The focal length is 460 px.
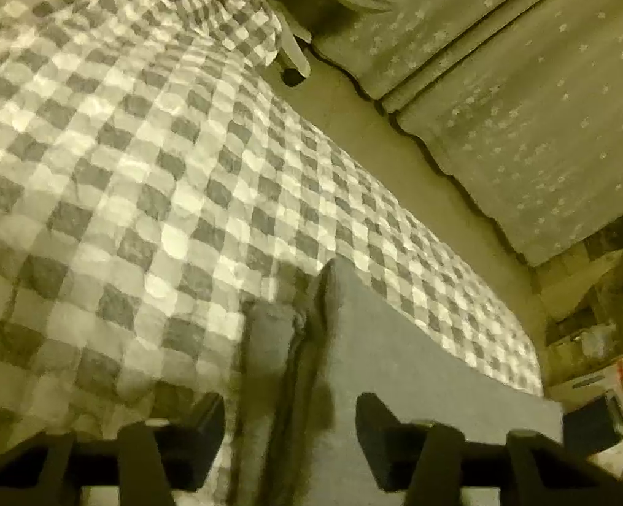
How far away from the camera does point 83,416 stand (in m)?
0.144

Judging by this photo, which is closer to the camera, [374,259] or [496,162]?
[374,259]

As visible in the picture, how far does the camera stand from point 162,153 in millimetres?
242

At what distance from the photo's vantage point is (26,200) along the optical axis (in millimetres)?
170

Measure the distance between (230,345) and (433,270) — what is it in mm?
263

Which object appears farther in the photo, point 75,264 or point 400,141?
point 400,141

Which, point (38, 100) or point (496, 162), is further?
point (496, 162)

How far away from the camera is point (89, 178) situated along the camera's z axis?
0.200 meters

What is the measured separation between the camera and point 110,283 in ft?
0.591

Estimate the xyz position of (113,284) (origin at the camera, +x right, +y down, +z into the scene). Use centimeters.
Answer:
(-8.3, 1.2, 18.1)

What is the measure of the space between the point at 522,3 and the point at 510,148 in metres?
0.668

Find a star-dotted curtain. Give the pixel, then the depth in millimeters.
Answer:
(569, 65), 1608 millimeters

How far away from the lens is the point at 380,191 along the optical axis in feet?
1.474

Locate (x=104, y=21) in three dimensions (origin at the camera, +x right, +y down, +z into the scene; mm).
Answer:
(-149, -176, 285)

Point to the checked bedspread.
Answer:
[60, 168]

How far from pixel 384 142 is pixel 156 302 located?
1.678 metres

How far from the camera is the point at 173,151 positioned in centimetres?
24.9

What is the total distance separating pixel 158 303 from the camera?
0.196 metres

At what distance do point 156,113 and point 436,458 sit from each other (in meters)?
0.241

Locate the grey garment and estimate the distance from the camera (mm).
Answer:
(391, 353), 231 mm
